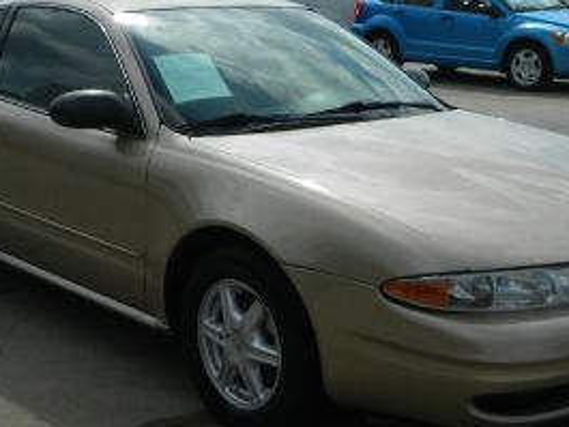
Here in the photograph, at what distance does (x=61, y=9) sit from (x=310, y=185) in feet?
5.96

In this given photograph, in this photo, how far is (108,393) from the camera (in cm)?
413

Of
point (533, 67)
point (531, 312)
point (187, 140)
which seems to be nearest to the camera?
point (531, 312)

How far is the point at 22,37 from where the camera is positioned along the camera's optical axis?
4926 mm

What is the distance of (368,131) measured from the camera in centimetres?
413

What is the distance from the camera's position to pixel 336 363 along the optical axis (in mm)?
3361

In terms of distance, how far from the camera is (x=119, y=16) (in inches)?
177

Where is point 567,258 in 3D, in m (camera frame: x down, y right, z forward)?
(0.13, 0.83, 3.26)

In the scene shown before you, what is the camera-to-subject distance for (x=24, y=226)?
4638 millimetres

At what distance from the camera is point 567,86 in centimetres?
1657

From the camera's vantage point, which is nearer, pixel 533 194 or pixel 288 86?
pixel 533 194

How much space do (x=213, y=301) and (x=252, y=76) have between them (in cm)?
102

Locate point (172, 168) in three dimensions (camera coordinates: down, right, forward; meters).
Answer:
(-0.16, -0.39, 3.88)

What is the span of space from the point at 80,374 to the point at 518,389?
1.86m

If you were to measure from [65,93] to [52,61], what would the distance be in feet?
1.05

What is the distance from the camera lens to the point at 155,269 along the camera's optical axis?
3.97 m

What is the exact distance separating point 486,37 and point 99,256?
12676mm

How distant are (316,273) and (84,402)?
1201 millimetres

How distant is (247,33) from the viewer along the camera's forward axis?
4.63 metres

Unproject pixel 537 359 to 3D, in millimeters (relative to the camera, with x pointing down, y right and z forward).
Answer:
(411, 713, 3134)

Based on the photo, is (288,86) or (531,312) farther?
(288,86)

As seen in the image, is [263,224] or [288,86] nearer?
[263,224]

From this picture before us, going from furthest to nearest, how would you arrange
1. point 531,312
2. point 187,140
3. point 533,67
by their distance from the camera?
point 533,67 → point 187,140 → point 531,312
